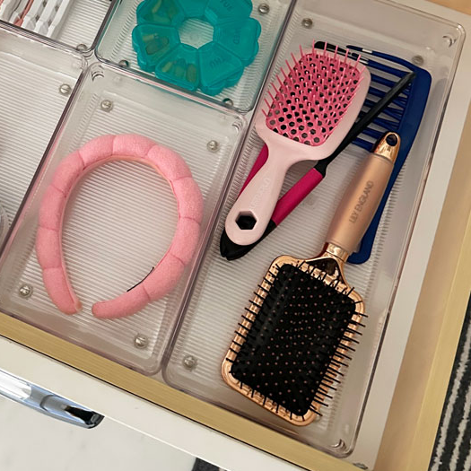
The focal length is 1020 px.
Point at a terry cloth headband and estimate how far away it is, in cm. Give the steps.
Location: (62, 196)
Endpoints: (72, 313), (160, 146)
Apparent span = sqrt((160 - 72)**2 + (313 - 146)**2) = 189 px
True span ~ 15.1 cm
Depth = focal length * true span / apparent span = 1020 * 15.1 / 189 = 81.5 cm
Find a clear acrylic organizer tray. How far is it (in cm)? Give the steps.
Location: (317, 215)
Endpoints: (251, 418), (393, 4)
Apparent span = sqrt((393 - 251)**2 + (418 - 4)**2) = 438 px
True span ~ 35.9 cm
Depth = focal length * true span / apparent span = 1020 * 35.9 / 438 = 83.6 cm
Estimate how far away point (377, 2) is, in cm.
89.7
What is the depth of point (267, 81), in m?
0.87
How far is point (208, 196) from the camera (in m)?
0.84
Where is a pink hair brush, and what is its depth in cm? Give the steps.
Location: (297, 129)
Endpoints: (232, 239), (344, 54)
Apparent span = sqrt((344 - 232)**2 + (239 - 54)**2) = 216 px
True span ~ 17.6 cm
Depth = focal length * true span / apparent span = 1020 * 17.6 / 216 = 83.1 cm
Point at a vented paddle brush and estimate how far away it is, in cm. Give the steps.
Location: (308, 309)
Endpoints: (265, 405), (391, 132)
Apparent span = sqrt((391 - 265)**2 + (405 - 132)**2) = 301 px
True span ~ 23.4 cm
Depth = focal length * true span / apparent span = 1020 * 23.4 / 301 = 79.3 cm
